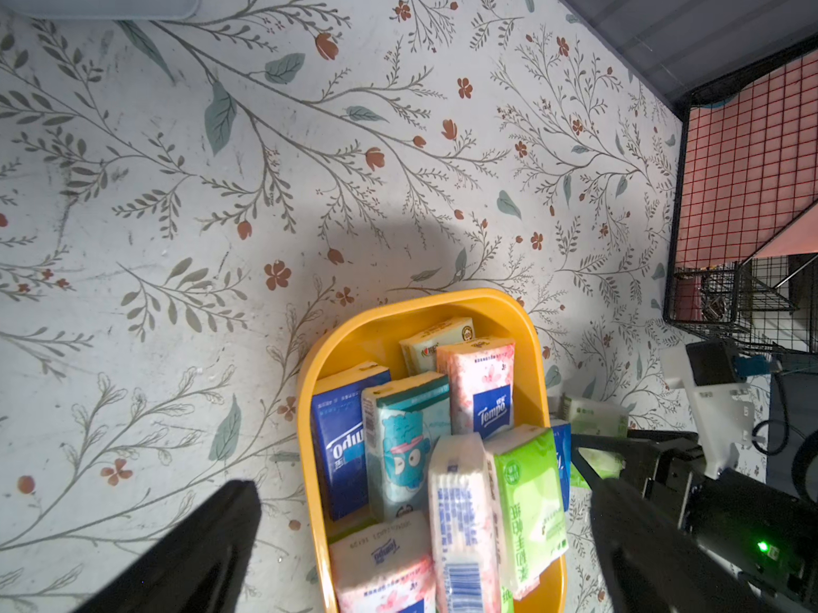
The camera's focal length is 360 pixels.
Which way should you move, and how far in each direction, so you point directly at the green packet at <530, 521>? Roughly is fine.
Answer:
2in right; 4in down
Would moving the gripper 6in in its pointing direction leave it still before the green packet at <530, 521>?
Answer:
nope
